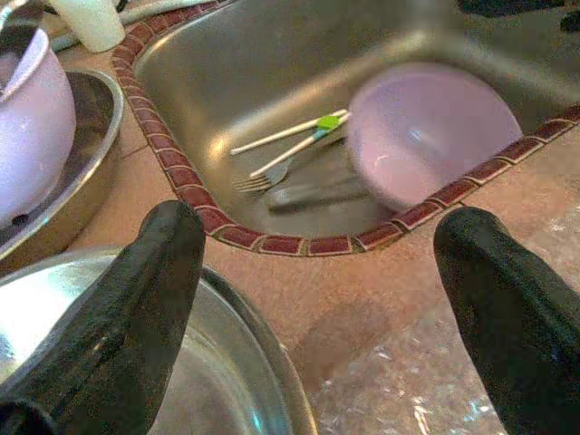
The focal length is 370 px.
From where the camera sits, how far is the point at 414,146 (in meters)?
0.327

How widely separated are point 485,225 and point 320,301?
2.71 inches

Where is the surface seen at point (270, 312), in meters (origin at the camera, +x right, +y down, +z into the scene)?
(-0.008, 0.036, 0.138)

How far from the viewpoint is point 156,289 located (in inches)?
2.79

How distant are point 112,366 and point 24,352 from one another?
0.308 feet

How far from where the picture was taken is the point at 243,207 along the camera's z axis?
370 mm

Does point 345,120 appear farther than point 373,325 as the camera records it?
Yes

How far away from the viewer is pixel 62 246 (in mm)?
177

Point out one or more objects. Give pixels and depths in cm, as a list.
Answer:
- fork [273, 172]: 40.8 cm

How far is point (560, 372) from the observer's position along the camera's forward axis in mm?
58

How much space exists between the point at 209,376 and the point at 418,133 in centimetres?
28.4

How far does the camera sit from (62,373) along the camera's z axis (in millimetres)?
53

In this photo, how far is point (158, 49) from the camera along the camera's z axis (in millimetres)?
339

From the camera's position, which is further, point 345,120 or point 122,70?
point 345,120

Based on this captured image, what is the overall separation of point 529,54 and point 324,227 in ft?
0.995

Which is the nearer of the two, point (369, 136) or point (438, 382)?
point (438, 382)

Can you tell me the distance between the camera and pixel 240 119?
0.436 m

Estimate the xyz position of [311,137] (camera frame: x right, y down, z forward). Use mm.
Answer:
(23, -94, 431)
